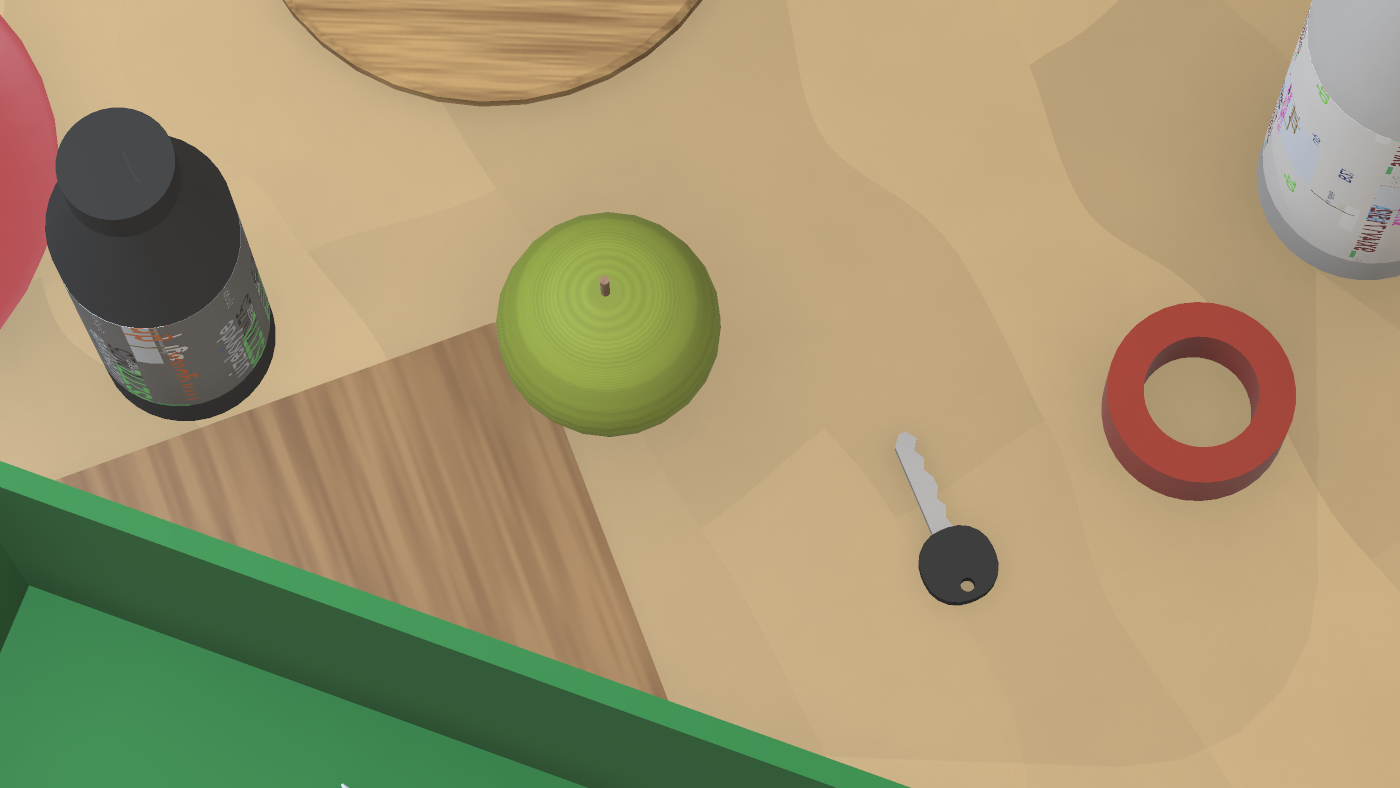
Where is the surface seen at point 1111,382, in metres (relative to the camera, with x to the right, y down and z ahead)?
(0.114, -0.003, 1.134)

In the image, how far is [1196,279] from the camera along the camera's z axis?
1.16 m

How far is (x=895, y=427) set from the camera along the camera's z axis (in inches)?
45.30

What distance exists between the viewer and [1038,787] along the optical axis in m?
1.12

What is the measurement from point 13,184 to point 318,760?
18.8 centimetres

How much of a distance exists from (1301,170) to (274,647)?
0.31 m

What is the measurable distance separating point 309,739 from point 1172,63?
0.32 m

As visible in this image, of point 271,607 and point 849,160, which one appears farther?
point 849,160

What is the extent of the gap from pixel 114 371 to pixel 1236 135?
1.070ft

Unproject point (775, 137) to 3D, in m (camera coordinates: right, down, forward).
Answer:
(0.022, -0.074, 1.176)

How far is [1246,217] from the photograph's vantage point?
3.832ft

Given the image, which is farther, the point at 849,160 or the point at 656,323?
the point at 849,160

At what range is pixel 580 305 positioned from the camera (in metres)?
1.10

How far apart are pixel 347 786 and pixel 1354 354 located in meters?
0.31

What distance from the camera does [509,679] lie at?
1.02m

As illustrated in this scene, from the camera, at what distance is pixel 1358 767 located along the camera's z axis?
1.12 meters

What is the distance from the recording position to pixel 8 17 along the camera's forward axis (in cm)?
119.0

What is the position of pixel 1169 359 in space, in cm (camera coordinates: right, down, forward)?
(13.2, -1.0, 115.3)

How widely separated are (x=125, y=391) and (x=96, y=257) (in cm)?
10.7

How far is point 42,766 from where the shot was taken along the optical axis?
1.12 meters
